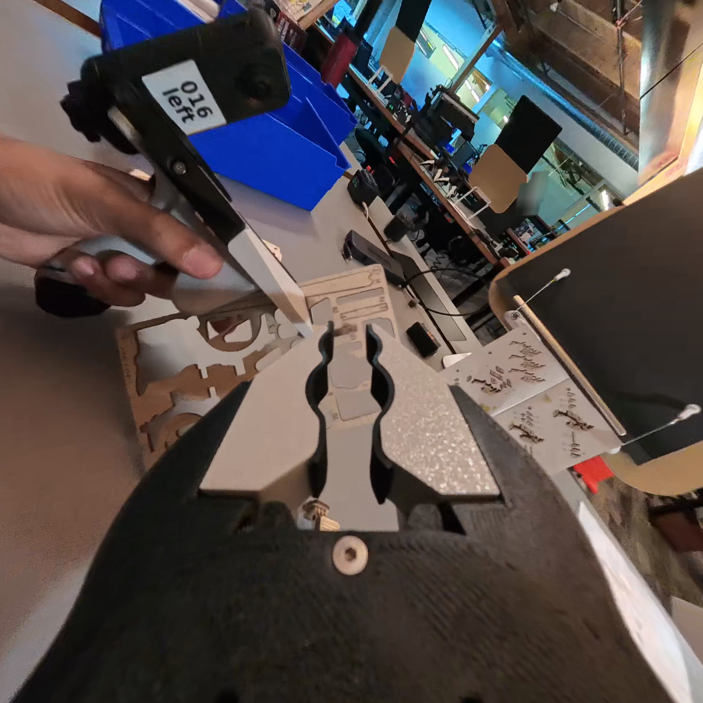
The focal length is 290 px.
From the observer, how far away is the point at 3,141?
0.135 m

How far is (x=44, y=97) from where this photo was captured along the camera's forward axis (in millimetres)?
297

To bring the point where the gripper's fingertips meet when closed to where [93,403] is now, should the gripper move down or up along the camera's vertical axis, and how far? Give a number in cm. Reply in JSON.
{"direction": "down", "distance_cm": 4.7}

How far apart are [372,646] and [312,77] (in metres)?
1.069

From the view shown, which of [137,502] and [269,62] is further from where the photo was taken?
[269,62]

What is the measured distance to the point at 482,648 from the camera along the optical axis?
4.1 cm

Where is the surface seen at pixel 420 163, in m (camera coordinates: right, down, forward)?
(0.463, -1.266, 1.990)

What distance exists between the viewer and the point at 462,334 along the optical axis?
661mm

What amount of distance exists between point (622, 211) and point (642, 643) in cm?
59.5

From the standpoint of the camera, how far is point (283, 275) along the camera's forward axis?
164 millimetres

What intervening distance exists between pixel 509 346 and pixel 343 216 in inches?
16.54

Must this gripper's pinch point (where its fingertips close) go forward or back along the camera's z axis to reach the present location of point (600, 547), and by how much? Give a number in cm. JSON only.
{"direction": "forward", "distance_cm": 33.6}

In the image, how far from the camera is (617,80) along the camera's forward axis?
173.08 inches

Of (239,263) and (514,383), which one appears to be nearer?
(239,263)

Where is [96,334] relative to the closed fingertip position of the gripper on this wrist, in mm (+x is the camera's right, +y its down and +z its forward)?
(-178, 2, 54)

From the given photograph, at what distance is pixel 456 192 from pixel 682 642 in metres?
2.125

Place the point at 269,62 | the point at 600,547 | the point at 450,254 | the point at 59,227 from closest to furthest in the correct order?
the point at 59,227 < the point at 269,62 < the point at 600,547 < the point at 450,254

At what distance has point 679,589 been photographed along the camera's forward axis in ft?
7.832

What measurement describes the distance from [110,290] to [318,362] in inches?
5.72

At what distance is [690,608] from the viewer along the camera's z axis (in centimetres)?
167.1

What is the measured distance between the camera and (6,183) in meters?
0.132

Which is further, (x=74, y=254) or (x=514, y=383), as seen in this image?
(x=514, y=383)

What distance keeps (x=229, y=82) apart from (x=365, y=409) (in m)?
0.209

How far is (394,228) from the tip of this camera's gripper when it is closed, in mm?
631

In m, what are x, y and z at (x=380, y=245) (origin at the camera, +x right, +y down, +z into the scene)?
(0.064, -0.237, 0.657)

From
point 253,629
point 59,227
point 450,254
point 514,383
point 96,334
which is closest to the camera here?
point 253,629

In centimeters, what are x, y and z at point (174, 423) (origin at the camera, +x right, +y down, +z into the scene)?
(-10.4, 4.2, 17.4)
